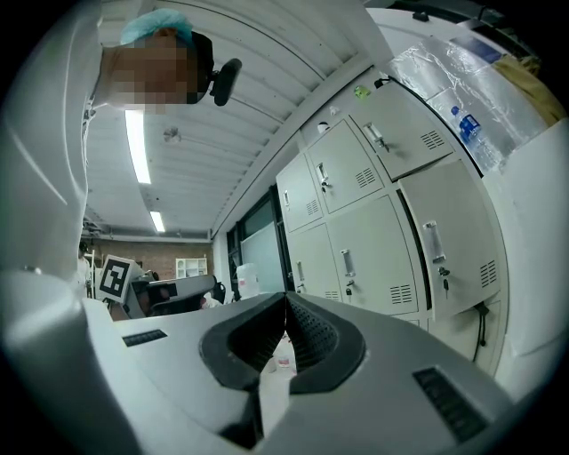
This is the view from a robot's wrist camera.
Which is at less depth: the spot at (316, 219) or the spot at (220, 147)?
Going with the spot at (316, 219).

Are the camera and the spot at (237, 131) separated by more than 3.5 metres?
No

Which of these two is further from the camera: the spot at (244, 269), the spot at (226, 182)?
I'd go with the spot at (226, 182).

How far is the spot at (188, 199) from me, looking through this camera?
That's 2.54 metres.

So how far is the spot at (220, 147) from the spot at (337, 157)?
Around 1.77 metres, point to point.

